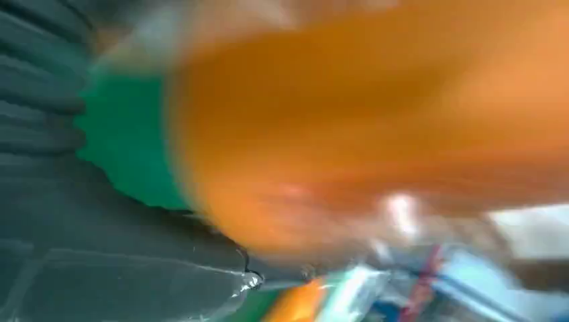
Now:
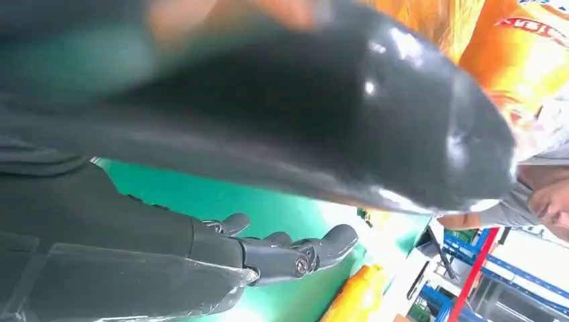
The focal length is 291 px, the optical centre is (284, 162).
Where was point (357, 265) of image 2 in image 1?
hidden
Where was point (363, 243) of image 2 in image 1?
hidden
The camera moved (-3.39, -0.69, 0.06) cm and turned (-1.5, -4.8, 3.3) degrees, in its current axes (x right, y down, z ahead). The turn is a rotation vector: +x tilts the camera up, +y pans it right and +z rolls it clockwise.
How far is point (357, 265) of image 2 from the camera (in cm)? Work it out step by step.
In image 1: hidden, so can't triangulate
Depth ≈ 56.5 cm
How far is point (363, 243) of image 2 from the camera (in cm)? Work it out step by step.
In image 1: hidden, so can't triangulate
Depth ≈ 54.1 cm
